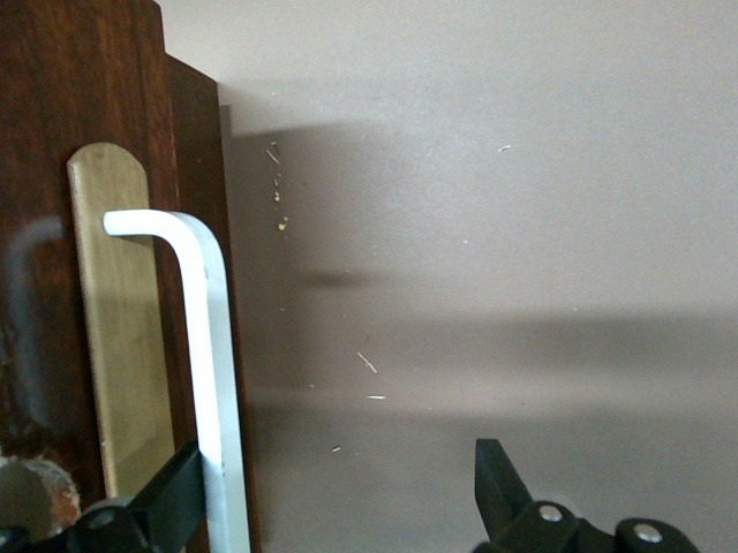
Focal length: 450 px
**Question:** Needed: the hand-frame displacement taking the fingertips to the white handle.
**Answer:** Left 1.7 in, up 3.0 in, back 1.0 in

